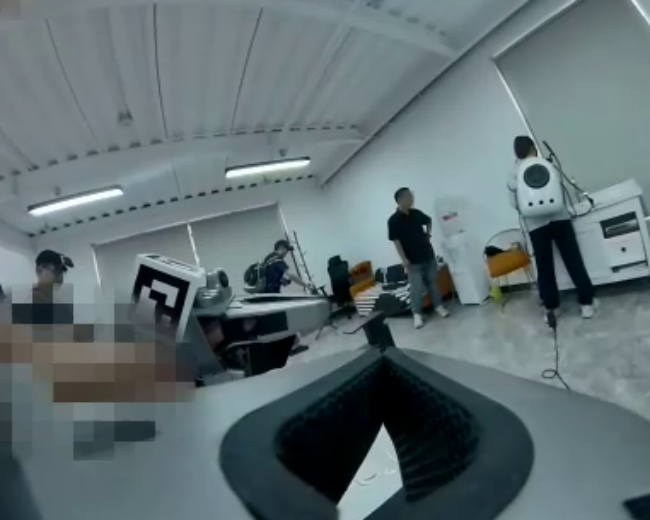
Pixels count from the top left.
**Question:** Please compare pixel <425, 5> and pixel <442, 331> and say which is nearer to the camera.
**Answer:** Pixel <425, 5>

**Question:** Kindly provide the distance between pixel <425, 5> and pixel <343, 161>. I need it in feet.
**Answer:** ~9.9 feet

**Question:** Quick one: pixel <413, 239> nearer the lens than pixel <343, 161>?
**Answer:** Yes

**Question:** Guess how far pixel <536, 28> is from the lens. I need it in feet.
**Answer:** ~4.4 feet

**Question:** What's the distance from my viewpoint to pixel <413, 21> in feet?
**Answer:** ~5.5 feet

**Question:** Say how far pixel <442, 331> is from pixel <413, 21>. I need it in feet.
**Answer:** ~10.3 feet

